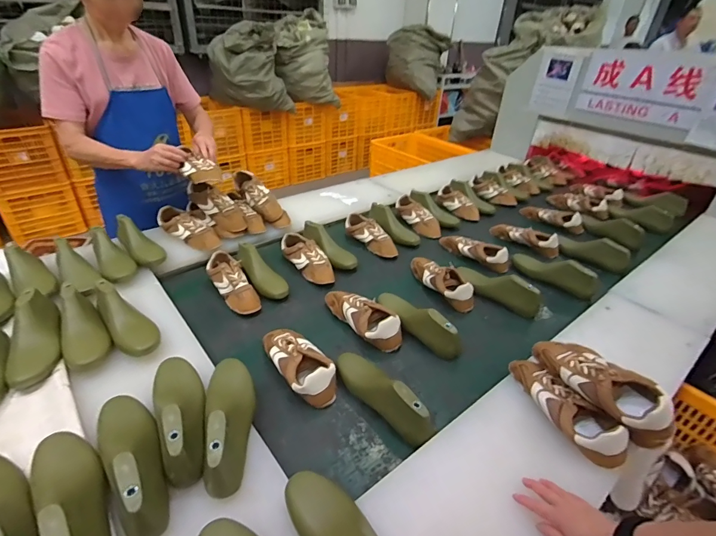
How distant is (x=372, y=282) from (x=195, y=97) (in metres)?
0.932

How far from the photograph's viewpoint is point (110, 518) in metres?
0.551

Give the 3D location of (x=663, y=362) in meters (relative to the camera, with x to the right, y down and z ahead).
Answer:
(0.786, 0.242, 0.989)

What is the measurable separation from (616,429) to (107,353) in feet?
3.156

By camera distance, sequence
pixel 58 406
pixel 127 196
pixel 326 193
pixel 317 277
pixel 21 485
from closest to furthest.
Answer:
pixel 21 485, pixel 58 406, pixel 317 277, pixel 127 196, pixel 326 193

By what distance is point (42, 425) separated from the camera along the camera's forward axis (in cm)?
66.3

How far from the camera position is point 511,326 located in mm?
1043

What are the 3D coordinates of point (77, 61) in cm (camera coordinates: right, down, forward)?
(-80.4, -59.5, 110.5)

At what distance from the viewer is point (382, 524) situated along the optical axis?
0.594 meters

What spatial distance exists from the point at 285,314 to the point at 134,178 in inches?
28.25

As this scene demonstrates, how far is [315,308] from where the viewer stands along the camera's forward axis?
3.431ft

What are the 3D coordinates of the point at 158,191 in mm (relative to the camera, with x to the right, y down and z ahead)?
(-694, -266, 1335)

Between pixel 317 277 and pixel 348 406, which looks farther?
pixel 317 277

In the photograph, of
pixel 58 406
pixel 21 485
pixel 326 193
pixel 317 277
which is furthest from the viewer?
pixel 326 193

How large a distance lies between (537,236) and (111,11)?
1.510 m

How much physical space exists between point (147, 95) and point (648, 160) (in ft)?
7.212

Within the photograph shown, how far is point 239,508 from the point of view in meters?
0.571

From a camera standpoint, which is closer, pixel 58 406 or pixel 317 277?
pixel 58 406

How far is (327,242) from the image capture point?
1234mm

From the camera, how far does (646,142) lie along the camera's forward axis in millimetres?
1866

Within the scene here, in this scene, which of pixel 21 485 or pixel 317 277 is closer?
pixel 21 485

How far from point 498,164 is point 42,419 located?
2010mm

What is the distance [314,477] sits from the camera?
594 mm
